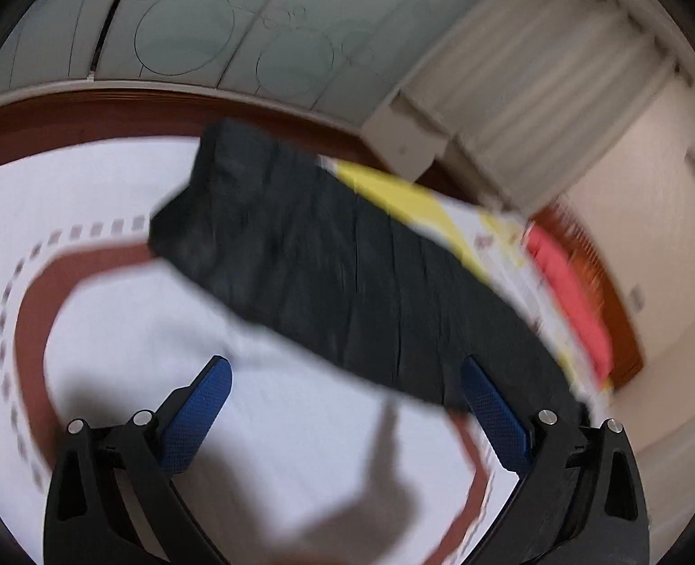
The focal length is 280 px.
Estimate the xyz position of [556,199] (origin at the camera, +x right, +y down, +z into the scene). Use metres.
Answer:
(1.259, -0.503, 1.288)

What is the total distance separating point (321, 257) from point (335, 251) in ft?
0.041

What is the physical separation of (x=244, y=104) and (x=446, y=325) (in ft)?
5.752

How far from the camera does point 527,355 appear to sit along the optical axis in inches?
9.32

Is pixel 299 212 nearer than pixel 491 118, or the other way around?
pixel 299 212

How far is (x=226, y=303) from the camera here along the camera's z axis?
10.5cm

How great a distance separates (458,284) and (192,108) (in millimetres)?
1568

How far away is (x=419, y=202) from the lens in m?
0.387

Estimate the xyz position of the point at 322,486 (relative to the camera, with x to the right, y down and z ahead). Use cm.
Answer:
(-1.0, 8.2, 9.0)

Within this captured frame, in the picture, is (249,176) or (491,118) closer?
(249,176)

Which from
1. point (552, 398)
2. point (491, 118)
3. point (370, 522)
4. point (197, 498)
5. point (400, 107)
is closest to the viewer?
point (197, 498)

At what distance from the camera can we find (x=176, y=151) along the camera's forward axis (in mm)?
135

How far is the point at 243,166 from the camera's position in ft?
0.452

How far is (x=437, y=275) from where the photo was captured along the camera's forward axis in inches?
8.59

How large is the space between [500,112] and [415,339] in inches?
71.44

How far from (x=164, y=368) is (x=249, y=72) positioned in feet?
5.506

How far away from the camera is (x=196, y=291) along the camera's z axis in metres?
0.105

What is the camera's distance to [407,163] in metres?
1.951

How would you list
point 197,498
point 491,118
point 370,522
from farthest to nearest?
point 491,118 → point 370,522 → point 197,498

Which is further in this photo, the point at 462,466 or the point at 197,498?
the point at 462,466

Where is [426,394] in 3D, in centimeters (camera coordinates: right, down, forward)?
(4.4, 6.2, 14.4)

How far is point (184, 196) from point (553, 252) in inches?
55.26

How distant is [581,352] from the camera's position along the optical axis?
31.14 inches
